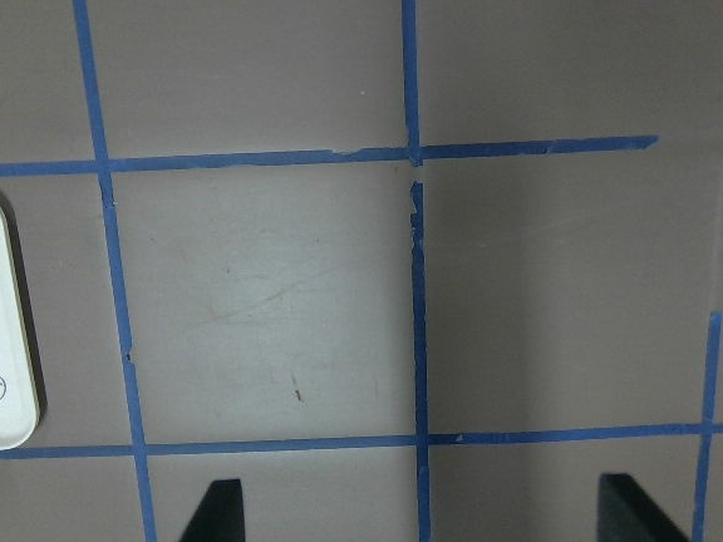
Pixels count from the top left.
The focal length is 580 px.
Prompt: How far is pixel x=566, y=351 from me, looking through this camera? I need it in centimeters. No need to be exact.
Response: 47 cm

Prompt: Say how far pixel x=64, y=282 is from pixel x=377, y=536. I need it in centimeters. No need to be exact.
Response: 34 cm

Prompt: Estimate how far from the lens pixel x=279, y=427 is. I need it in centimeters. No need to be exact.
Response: 49 cm

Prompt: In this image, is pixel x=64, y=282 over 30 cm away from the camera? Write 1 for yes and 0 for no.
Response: 1

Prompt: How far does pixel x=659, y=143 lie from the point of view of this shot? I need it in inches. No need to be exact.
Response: 17 in

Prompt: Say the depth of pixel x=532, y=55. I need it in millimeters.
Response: 431 mm

